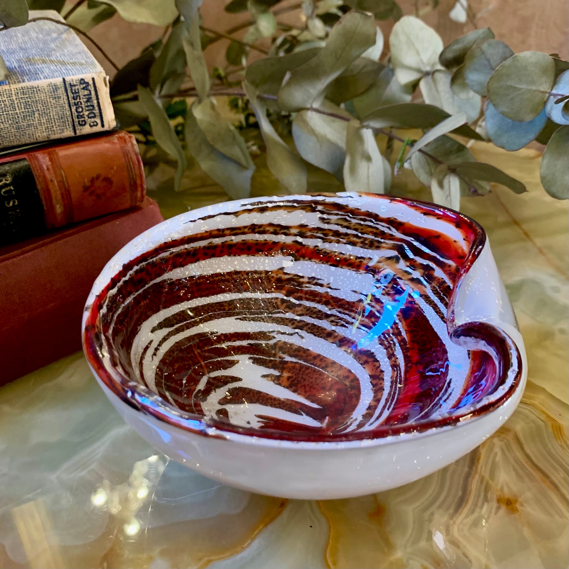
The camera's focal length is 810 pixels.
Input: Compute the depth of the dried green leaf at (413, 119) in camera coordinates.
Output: 0.354 meters
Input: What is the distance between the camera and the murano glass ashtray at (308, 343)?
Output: 0.309 meters
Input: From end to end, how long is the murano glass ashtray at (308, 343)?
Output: 0.159 meters
